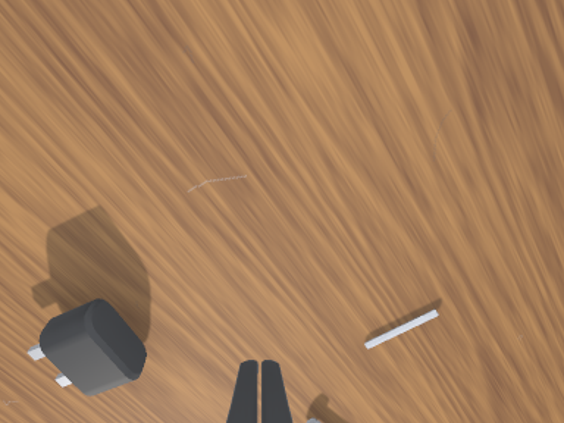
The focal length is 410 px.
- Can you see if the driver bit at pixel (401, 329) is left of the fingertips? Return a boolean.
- false
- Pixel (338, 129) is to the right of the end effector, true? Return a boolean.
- true
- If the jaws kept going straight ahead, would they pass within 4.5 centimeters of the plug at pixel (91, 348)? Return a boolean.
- false
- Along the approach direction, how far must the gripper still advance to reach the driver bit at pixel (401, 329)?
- 3.4 inches
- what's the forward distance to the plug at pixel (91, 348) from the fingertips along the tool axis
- 2.7 inches
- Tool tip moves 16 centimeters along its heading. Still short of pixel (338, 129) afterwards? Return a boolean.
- false
